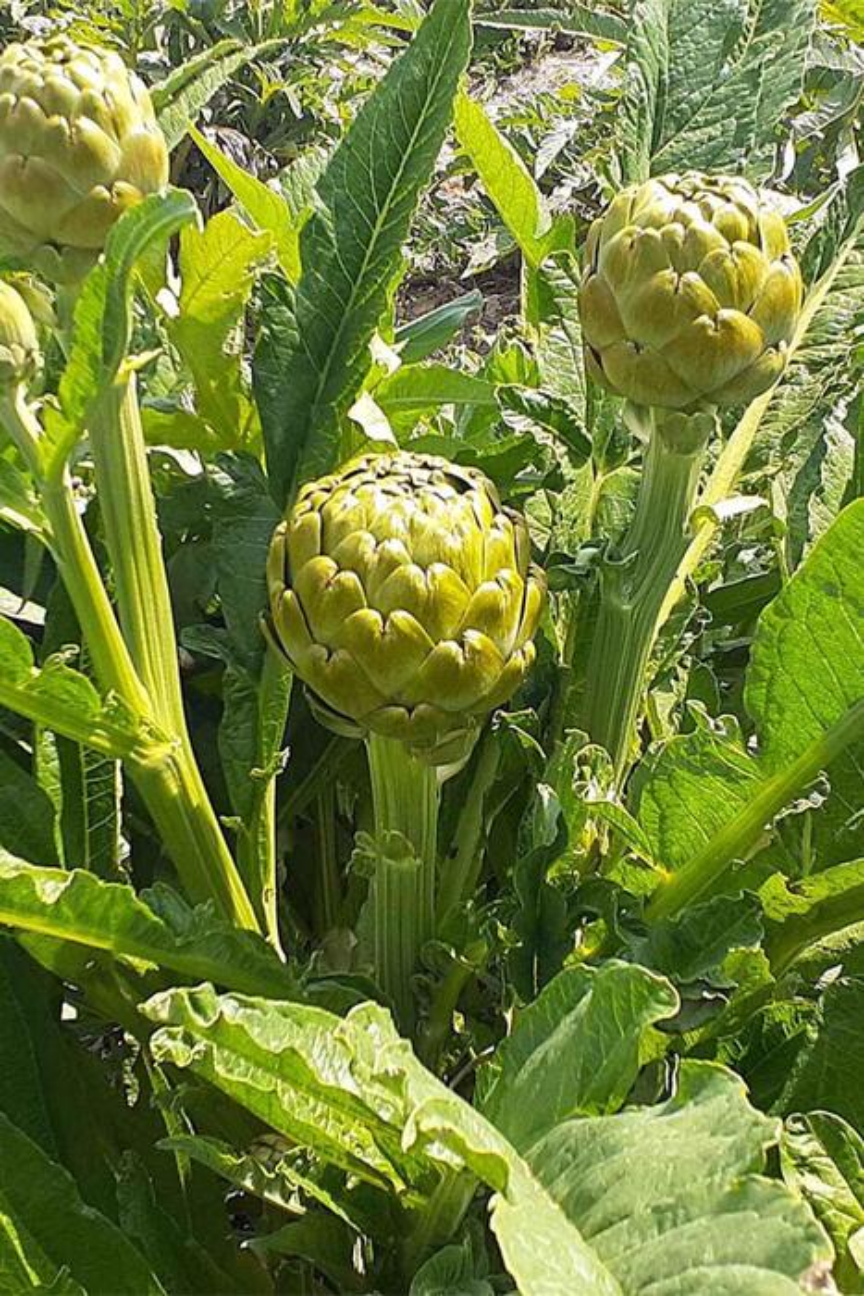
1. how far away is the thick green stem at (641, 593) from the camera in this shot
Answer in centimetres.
97.9 cm
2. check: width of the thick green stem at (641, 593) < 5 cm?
yes
